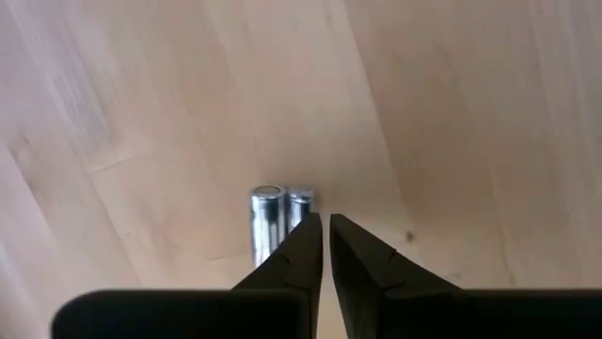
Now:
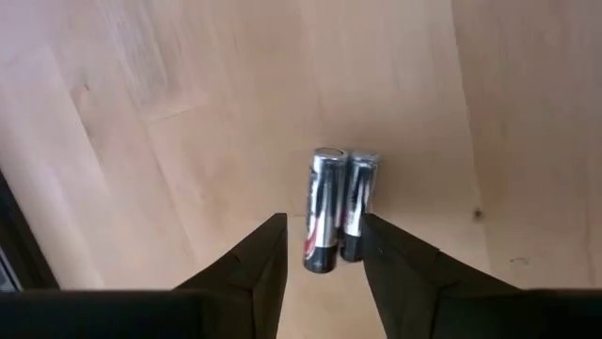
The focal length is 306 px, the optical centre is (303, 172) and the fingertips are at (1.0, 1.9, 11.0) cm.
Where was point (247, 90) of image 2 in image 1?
[186, 137]
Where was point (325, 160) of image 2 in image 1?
[263, 199]
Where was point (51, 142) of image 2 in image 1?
out of view
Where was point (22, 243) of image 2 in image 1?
out of view
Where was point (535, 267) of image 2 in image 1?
[466, 280]
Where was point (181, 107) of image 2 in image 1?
[123, 156]
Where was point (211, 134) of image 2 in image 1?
[155, 179]
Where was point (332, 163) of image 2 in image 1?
[270, 201]
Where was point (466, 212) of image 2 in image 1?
[400, 235]
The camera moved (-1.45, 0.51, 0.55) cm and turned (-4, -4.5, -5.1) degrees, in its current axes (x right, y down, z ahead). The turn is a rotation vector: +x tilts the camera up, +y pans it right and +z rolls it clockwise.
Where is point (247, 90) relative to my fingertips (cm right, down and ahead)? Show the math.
Same point in image 1: (186, 137)
Lens distortion: small
Corrected for the turn = (186, 137) rotated by (4, 4.5, 5.1) degrees = (216, 107)
Shift in x = 216 - 247 = -31 px
Pixels from centre = 216 - 303 = -87 px
Depth = (focal length * move right - pixels from centre * move ahead) / shift = (306 * (-1.45) - (-87) * 0.55) / (-31) = (-443.7 - (-47.85)) / (-31) = -395.85 / (-31) = 12.8 cm
Right of the camera = (x - centre x) * depth / focal length = (247 - 303) * 12.8 / 306 = -2.3 cm
Down from the camera = (y - centre y) * depth / focal length = (90 - 172) * 12.8 / 306 = -3.4 cm
Offset = (right, down, depth) - fingertips = (-2.3, -3.4, 12.8) - (1.0, 1.9, 11.0) = (-3.3, -5.3, 1.8) cm
Would the fingertips close on that exact spot? no
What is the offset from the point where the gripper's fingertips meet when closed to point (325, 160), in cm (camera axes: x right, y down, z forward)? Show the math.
Same point in image 1: (263, 199)
Lens distortion: small
Corrected for the turn = (263, 199) rotated by (4, 4.5, 5.1) degrees = (286, 175)
Shift in x = 286 - 325 = -39 px
Pixels from centre = 286 - 303 = -17 px
Depth = (focal length * move right - pixels from centre * move ahead) / shift = (306 * (-1.45) - (-17) * 0.55) / (-39) = (-443.7 - (-9.35)) / (-39) = -434.35 / (-39) = 11.1 cm
Right of the camera = (x - centre x) * depth / focal length = (325 - 303) * 11.1 / 306 = 0.8 cm
Down from the camera = (y - centre y) * depth / focal length = (160 - 172) * 11.1 / 306 = -0.4 cm
Offset = (right, down, depth) - fingertips = (0.8, -0.4, 11.1) - (1.0, 1.9, 11.0) = (-0.2, -2.3, 0.1) cm
Would the fingertips close on that exact spot? no
